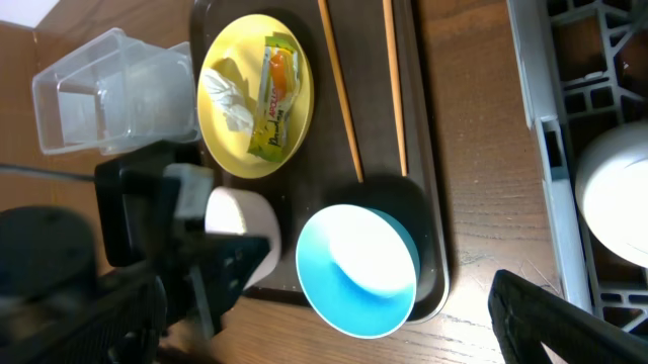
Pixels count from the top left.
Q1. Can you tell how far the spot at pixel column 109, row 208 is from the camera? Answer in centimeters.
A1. I'd estimate 59.6 centimeters.

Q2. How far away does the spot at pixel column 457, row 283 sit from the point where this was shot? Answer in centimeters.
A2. Estimated at 28.3 centimeters.

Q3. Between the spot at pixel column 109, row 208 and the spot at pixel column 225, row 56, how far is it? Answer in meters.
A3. Around 0.388 meters, point to point.

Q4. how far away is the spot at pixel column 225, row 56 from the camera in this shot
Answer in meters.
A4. Estimated at 0.405 meters.

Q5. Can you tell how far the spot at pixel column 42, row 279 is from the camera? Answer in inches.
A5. 6.1 inches, roughly.

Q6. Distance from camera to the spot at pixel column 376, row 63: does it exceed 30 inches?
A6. Nope

